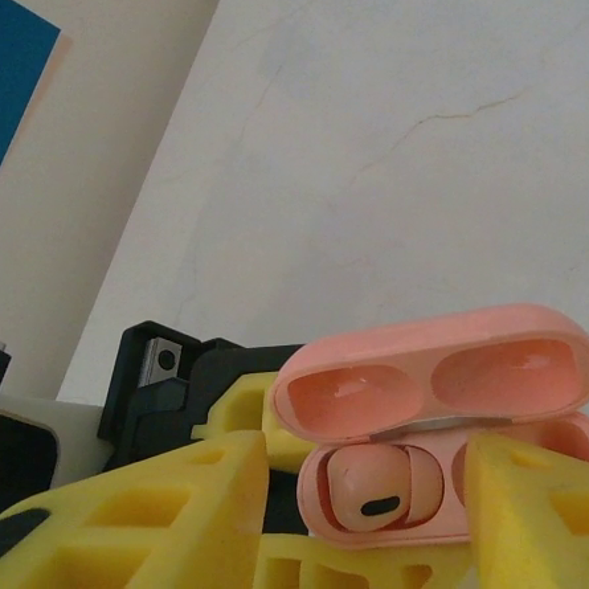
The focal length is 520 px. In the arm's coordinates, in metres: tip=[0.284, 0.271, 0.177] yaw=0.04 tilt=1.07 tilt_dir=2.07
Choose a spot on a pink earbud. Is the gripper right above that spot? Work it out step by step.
Pink earbud: at (381, 483)
Going straight down, the gripper lands at: (375, 458)
Gap right in the picture ~ 0.001 m
Gap up in the picture ~ -0.004 m
Picture right, in the arm's axes = (cos(yaw), sin(yaw)) = (cos(0.04), sin(0.04)) = (0.999, 0.040)
Picture up, in the arm's axes = (-sin(yaw), cos(yaw)) = (-0.040, 0.999)
Move = gap right * picture right + gap up * picture up = 0.001 * (0.999, 0.040) + (-0.004) * (-0.040, 0.999) = (0.001, -0.004) m
Target = tip + move = (0.284, 0.271) + (0.001, -0.004) = (0.285, 0.267) m
Length of the move = sqrt(0.001**2 + (-0.004)**2) = 0.004 m
Lined up (within 0.02 m)? 0.004 < 0.02, so yes
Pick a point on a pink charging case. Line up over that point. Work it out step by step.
Pink charging case: at (391, 400)
Going straight down, the gripper lands at: (375, 458)
Gap right in the picture ~ 0.005 m
Gap up in the picture ~ 0.010 m
Picture right, in the arm's axes = (cos(yaw), sin(yaw)) = (cos(0.04), sin(0.04)) = (0.999, 0.040)
Picture up, in the arm's axes = (-sin(yaw), cos(yaw)) = (-0.040, 0.999)
Move = gap right * picture right + gap up * picture up = 0.005 * (0.999, 0.040) + 0.010 * (-0.040, 0.999) = (0.005, 0.010) m
Target = tip + move = (0.284, 0.271) + (0.005, 0.010) = (0.289, 0.281) m
Length of the move = sqrt(0.005**2 + 0.010**2) = 0.011 m
Lined up to begin with (within 0.02 m)? 0.011 < 0.02, so yes
